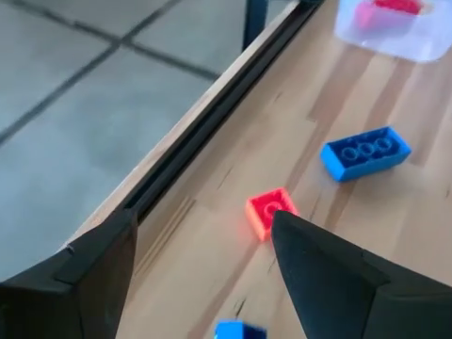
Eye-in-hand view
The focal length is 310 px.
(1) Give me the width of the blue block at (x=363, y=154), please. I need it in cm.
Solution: 3.6
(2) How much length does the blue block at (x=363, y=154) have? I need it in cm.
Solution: 7.0
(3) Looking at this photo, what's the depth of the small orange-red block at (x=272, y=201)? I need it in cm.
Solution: 24.8
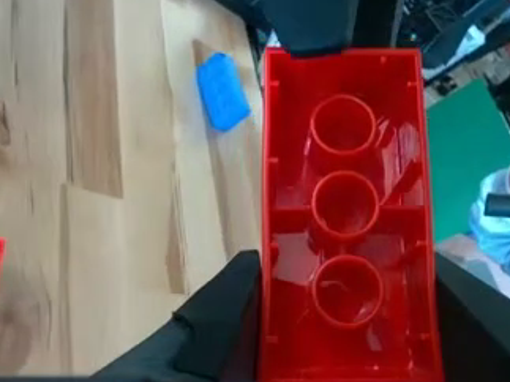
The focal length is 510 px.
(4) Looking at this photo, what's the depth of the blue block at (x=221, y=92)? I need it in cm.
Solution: 47.2
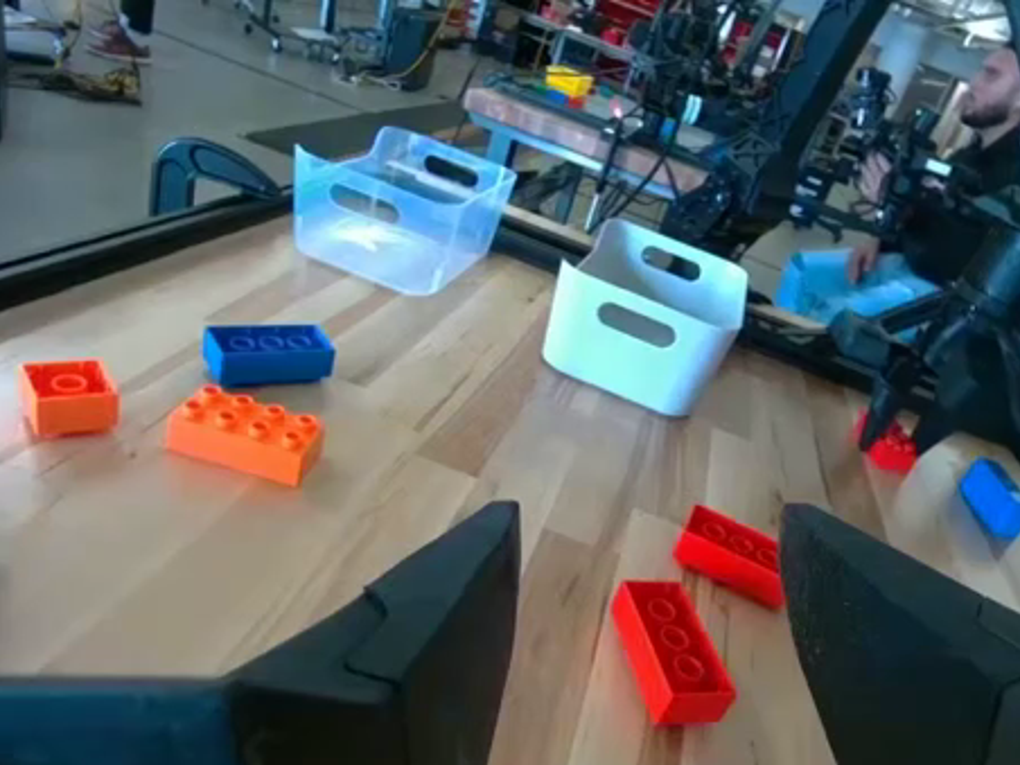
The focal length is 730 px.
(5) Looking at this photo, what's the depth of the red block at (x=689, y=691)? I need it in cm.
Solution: 29.8
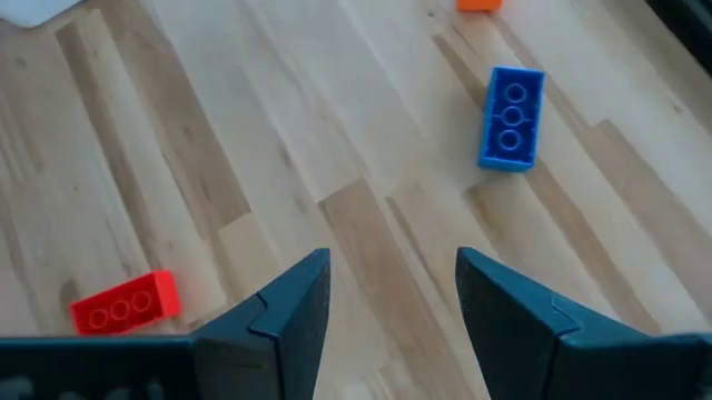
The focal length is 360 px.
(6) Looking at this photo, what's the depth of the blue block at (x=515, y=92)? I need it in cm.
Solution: 23.6
